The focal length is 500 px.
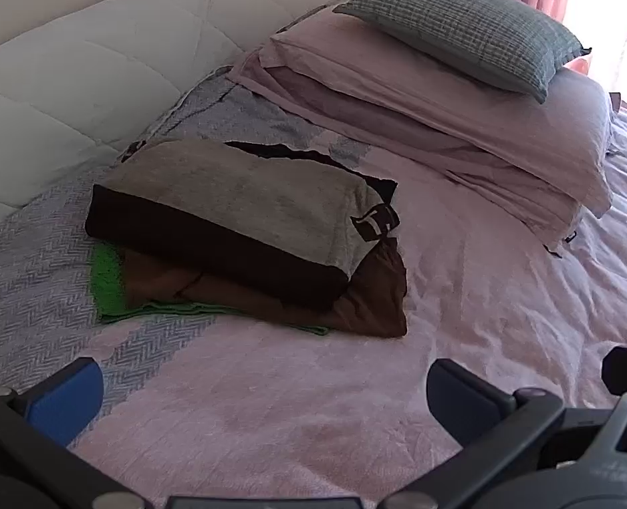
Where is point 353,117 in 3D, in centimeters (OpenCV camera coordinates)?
(7.6, -25.5, 91.1)

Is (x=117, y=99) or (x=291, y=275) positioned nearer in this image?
(x=291, y=275)

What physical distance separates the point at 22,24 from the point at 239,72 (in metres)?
0.450

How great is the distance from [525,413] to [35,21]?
34.94 inches

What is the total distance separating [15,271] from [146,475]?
343mm

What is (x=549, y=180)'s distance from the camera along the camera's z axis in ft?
2.559

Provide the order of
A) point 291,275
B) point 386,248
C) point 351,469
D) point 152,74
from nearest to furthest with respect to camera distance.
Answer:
1. point 351,469
2. point 291,275
3. point 386,248
4. point 152,74

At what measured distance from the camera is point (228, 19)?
37.52 inches

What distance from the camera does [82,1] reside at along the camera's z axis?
75.3cm

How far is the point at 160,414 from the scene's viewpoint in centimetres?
51.8

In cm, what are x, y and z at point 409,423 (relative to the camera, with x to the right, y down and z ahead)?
(11.0, 18.8, 53.5)

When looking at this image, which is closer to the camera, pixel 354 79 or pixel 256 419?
pixel 256 419

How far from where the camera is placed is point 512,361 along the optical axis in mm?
630

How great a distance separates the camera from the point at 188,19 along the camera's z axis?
34.41 inches

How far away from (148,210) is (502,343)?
20.06 inches

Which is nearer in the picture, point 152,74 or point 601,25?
point 152,74

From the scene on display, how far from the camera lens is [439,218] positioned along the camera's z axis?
793 mm

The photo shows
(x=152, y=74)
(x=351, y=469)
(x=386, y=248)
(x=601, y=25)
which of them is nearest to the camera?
(x=351, y=469)

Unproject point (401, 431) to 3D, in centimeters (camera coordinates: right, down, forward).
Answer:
(10.0, 19.5, 52.8)

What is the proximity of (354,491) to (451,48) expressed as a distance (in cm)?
71.1

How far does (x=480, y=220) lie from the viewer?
2.632 ft

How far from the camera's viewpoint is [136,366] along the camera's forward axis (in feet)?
1.825

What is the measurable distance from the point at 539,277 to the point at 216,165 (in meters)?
0.517
